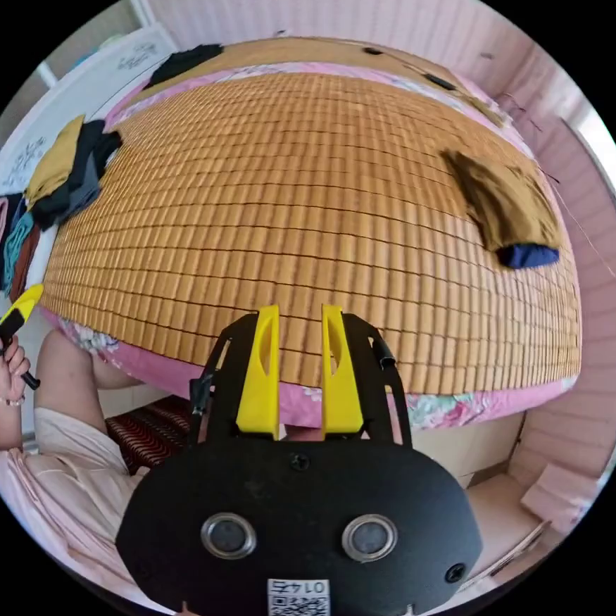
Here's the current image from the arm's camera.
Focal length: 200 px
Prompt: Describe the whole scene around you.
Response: A bed covered with a tan, tile-patterned mat fills most of the view, with pink floral fabric showing along its edges and clothes lying on it and beside it. Pink walls surround the room, and a person in light-coloured clothing sits at the lower left, holding a yellow and black tool. Your black gripper with two yellow fingers is in the foreground.

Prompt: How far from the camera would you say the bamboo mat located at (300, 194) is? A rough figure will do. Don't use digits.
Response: Twelve inches

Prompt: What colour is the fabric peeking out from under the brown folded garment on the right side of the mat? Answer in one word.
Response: Blue

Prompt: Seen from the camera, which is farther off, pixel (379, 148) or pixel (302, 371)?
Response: Pixel (379, 148)

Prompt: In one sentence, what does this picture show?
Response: It shows a gripper with yellow fingers in front of a mat-covered bed with folded clothes on it, while a person sits nearby at the left.

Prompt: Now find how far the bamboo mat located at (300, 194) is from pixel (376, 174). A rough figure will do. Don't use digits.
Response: Six inches

